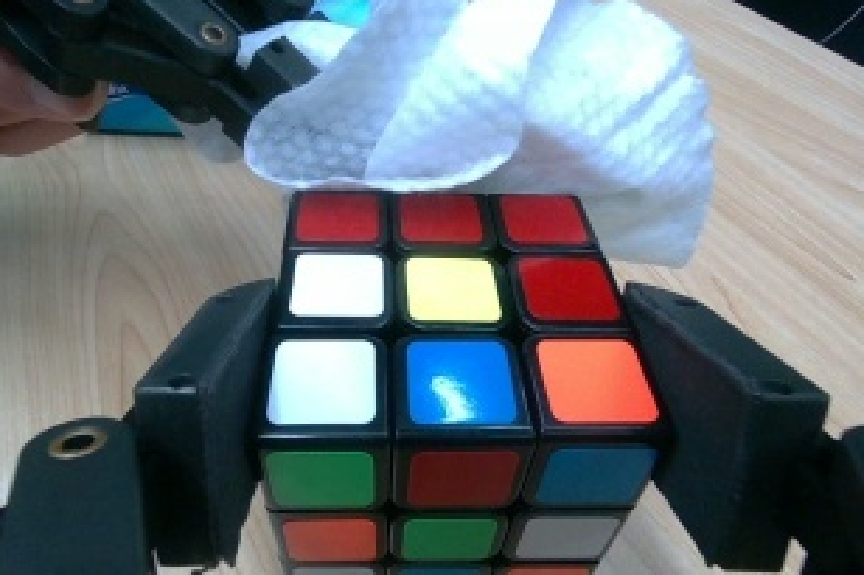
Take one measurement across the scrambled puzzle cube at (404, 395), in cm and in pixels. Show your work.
Real span ≈ 4.7 cm
Edges: (268, 393), (655, 399)
Span in the image = √((655 − 268)² + (399 − 393)²) = 387 px
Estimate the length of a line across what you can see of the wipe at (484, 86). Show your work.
Real span ≈ 9.3 cm
Edges: (252, 36), (710, 135)
Span in the image = √((710 − 252)² + (135 − 36)²) = 469 px
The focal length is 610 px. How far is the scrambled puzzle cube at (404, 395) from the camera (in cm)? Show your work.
Distance from the camera = focal length × real span ÷ span in the image = 610 × 4.7 ÷ 387 = 7.4 cm
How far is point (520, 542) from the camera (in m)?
0.086
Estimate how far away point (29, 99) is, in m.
0.127
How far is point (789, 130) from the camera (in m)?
0.340
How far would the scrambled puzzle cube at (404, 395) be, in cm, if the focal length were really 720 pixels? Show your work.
Distance from the camera = focal length × real span ÷ span in the image = 720 × 4.7 ÷ 387 = 8.7 cm
